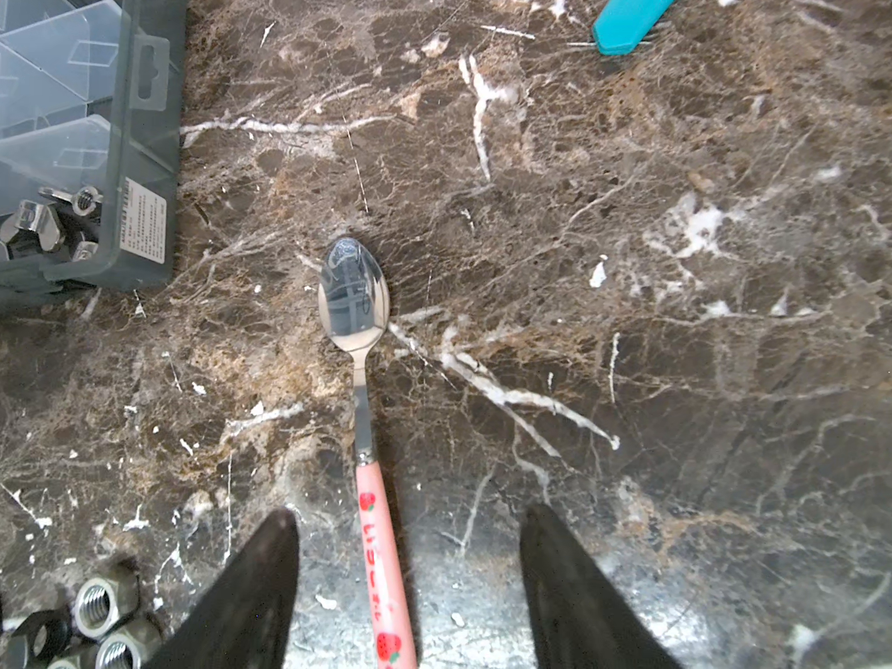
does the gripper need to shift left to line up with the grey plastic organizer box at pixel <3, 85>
yes
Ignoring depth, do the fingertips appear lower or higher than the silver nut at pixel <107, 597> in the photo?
higher
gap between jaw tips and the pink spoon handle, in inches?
3.8 inches
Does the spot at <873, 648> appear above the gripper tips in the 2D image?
no
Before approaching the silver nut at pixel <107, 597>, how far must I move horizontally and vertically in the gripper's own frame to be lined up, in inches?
left 5.7 inches, then down 5.1 inches
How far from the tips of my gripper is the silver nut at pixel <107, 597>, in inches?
8.0 inches
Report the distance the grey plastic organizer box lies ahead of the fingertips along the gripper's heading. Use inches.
7.5 inches
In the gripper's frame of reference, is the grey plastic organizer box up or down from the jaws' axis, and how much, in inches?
up 3.0 inches
